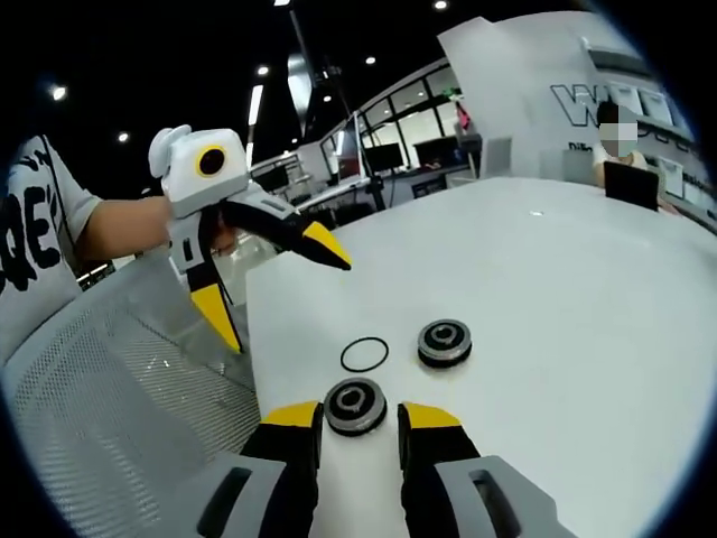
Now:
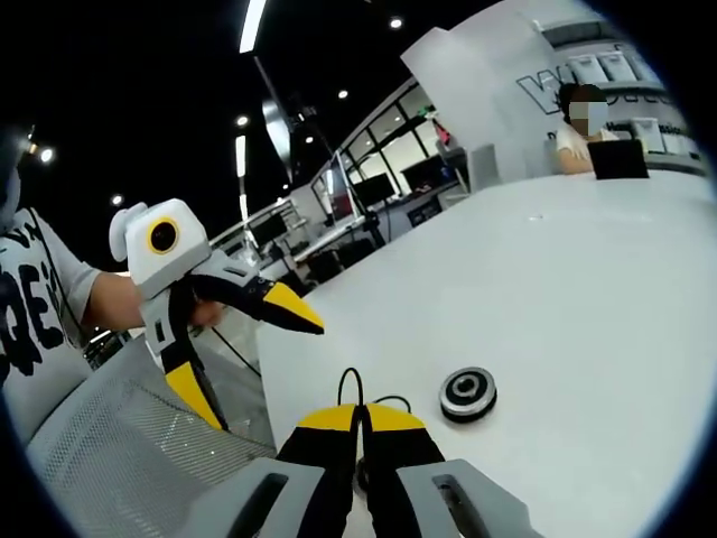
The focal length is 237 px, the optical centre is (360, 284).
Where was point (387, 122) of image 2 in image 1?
[409, 95]
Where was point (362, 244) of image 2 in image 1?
[361, 208]
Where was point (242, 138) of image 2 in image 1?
[260, 87]
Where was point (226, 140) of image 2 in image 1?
[244, 88]
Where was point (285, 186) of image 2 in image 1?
[294, 140]
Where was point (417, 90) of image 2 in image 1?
[447, 71]
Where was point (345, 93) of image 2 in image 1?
[373, 60]
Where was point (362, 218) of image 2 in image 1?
[368, 179]
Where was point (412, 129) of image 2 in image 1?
[434, 107]
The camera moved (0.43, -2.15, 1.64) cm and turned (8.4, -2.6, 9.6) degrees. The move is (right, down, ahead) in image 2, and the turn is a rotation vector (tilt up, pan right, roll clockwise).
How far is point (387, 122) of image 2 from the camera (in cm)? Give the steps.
In image 1: (409, 95)
Lens distortion: too large to triangulate
Depth ≈ 299.3 cm
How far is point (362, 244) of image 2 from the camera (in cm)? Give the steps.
In image 1: (361, 208)
Lens distortion: small
Without the rotation = (361, 208) rotated by (-8.4, 2.6, -9.6) degrees = (362, 245)
Disparity in y = 245 - 244 = 1 px, too small to triangulate
Depth ≈ 234.3 cm
